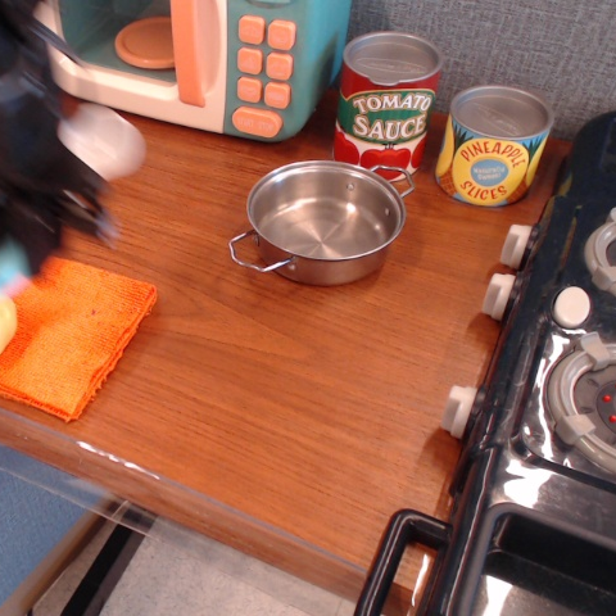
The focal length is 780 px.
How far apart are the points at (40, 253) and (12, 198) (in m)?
0.029
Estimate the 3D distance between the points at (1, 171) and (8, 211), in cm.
5.6
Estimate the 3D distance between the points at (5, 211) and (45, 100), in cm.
7.4
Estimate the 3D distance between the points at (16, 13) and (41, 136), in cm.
7.2
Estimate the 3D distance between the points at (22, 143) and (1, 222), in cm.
6.9
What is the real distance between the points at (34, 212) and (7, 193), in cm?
2.2
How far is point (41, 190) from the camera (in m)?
0.350
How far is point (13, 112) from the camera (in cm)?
31.7
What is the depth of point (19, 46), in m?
0.302
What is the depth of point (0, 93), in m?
0.303
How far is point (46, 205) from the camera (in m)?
0.349
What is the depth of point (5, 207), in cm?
38.9
